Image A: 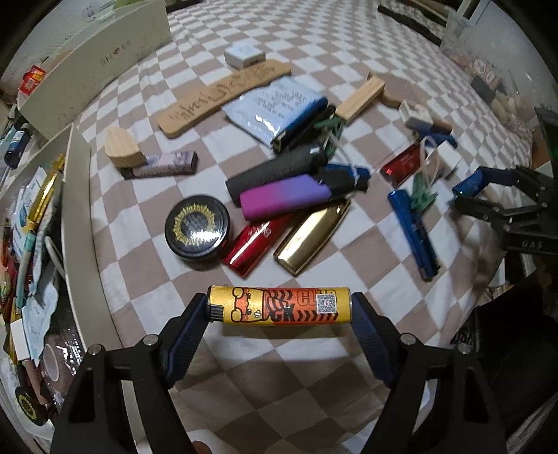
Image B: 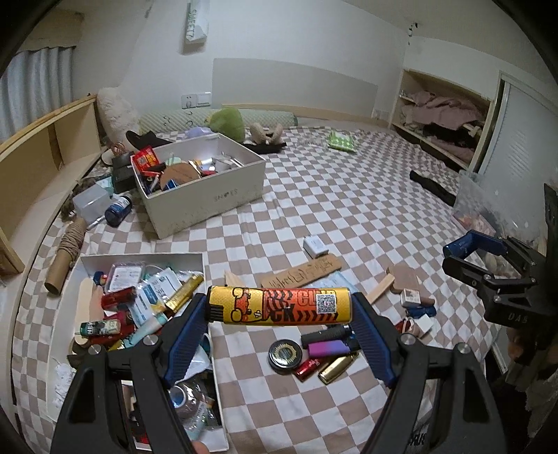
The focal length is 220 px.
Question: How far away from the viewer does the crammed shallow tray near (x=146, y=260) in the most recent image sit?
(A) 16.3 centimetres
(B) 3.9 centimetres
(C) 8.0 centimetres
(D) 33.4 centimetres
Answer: D

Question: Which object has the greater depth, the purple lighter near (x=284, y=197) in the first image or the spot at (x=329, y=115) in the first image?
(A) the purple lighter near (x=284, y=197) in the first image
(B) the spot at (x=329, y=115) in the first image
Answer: B

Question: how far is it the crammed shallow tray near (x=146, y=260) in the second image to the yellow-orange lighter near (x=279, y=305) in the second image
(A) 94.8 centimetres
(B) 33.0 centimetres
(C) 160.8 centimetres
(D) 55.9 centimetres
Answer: B

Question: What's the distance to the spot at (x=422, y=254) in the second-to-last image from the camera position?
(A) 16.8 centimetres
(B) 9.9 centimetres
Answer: A

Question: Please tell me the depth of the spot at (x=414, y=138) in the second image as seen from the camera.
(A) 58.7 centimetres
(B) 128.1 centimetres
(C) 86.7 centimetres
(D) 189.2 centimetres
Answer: B

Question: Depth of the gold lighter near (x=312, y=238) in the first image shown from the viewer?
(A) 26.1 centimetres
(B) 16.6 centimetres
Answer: B

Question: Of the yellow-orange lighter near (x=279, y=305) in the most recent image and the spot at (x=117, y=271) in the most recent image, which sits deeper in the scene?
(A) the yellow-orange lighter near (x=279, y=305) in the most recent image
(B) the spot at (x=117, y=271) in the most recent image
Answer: B

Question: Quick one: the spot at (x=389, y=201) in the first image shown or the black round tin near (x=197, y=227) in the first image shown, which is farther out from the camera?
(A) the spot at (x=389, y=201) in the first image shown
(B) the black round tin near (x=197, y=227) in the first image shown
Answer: A

